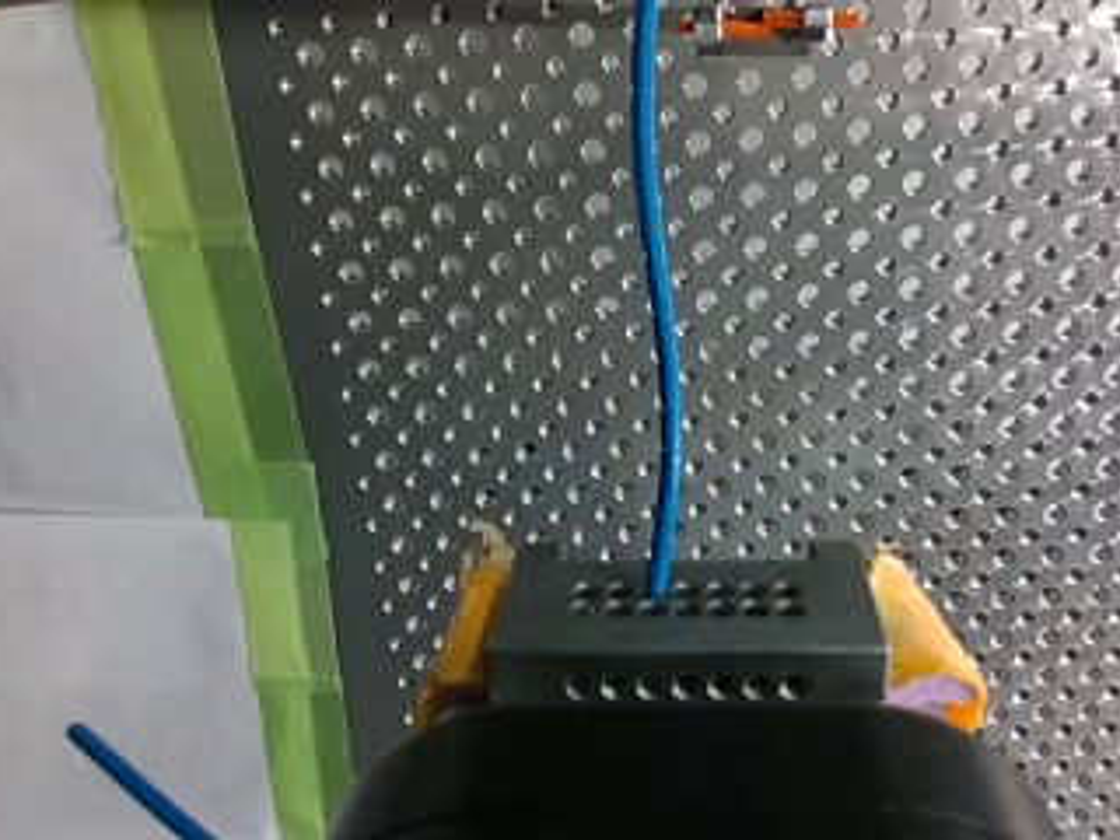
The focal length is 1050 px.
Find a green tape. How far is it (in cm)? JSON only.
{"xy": [152, 40], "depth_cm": 38.7}
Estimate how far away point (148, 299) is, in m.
0.424
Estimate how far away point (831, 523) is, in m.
0.452
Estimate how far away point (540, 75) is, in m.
0.387
